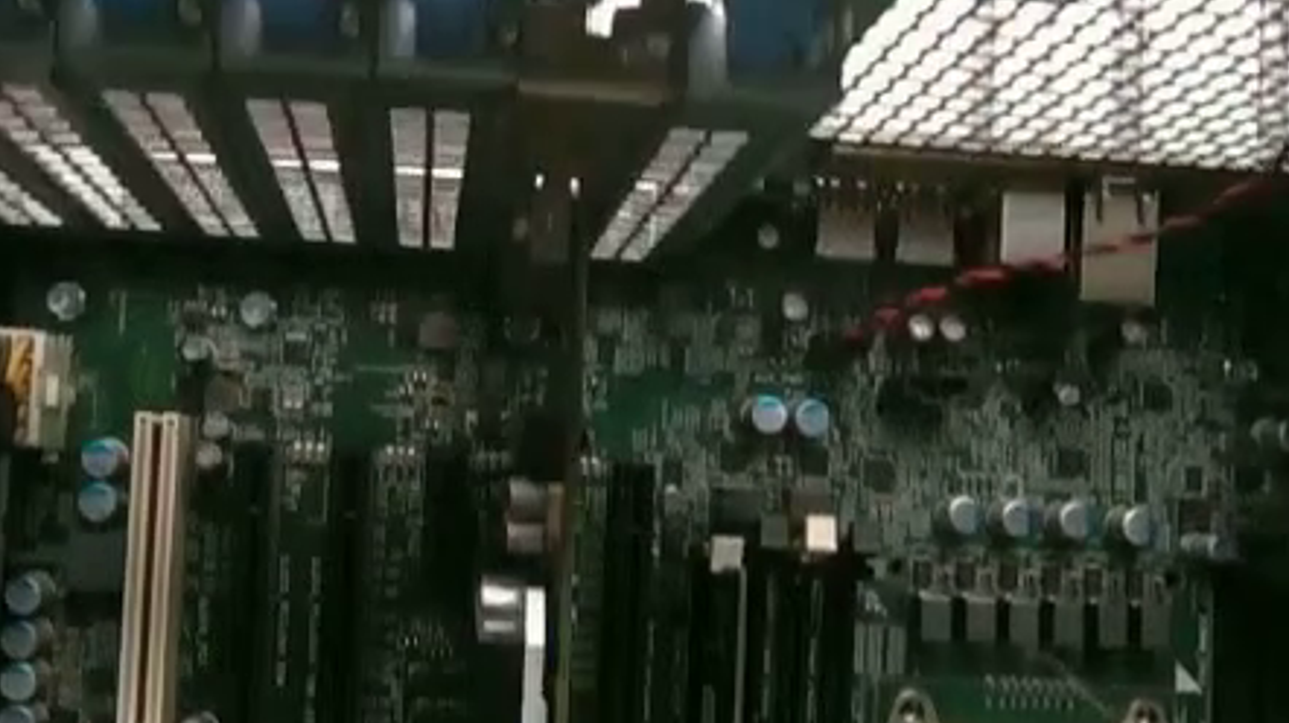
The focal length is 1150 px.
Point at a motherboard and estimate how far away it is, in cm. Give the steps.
Location: (788, 567)
Endpoints: (8, 567), (1209, 606)
Size in the image = √((1209 − 8)² + (606 − 567)²) = 1202 px
True size ≈ 27.2 cm
Distance = focal length × true size ÷ size in the image = 1150 × 27.2 ÷ 1202 = 26.0 cm
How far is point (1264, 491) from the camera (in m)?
0.267
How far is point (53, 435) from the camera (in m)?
0.241
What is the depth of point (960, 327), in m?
0.252
